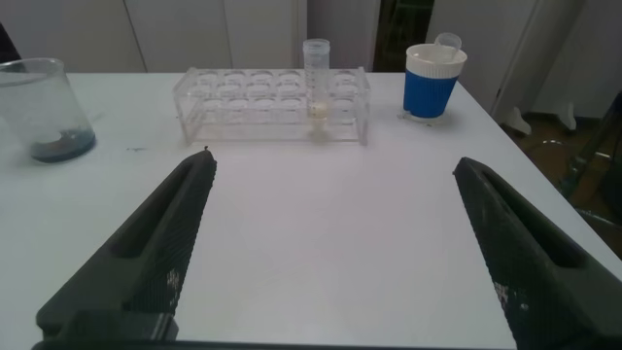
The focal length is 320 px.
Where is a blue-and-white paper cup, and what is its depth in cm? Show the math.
Location: (432, 71)
Edge pixels: (432, 118), (437, 44)
Apparent size = √((437 − 432)² + (118 − 44)²) = 74 px
Actual size ≈ 10.1 cm
Depth = focal length × actual size ÷ apparent size = 320 × 10.1 ÷ 74 = 43.7 cm
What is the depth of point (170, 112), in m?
0.48
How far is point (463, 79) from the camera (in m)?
1.54
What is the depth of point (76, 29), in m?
1.19
